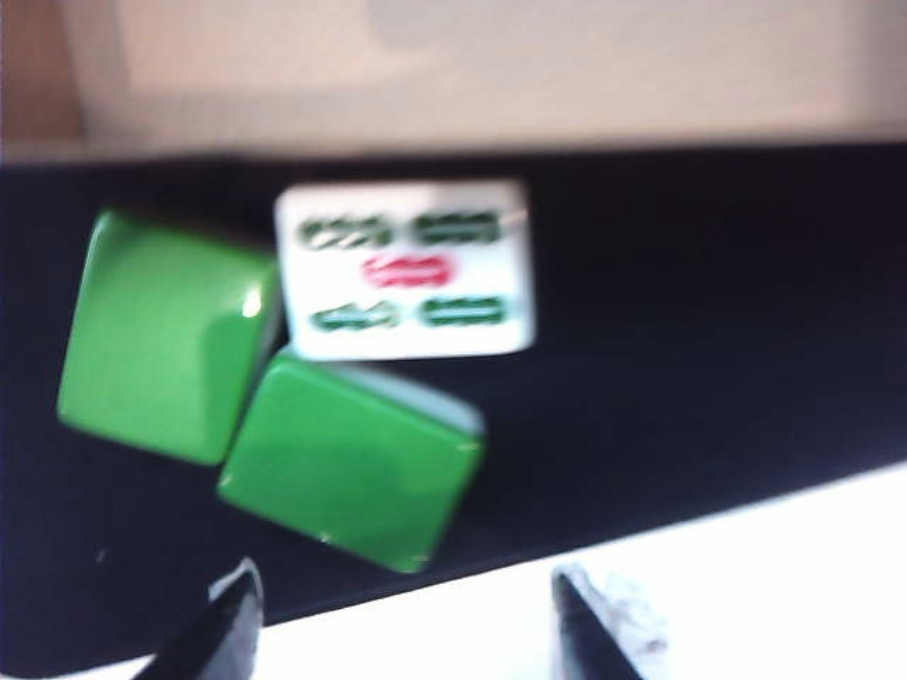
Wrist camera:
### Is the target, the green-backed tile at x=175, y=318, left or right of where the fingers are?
Left, no doubt.

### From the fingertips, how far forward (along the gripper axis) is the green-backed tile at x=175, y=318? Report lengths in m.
Around 0.041 m forward.

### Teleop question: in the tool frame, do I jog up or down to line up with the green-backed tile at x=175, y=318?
Go up.

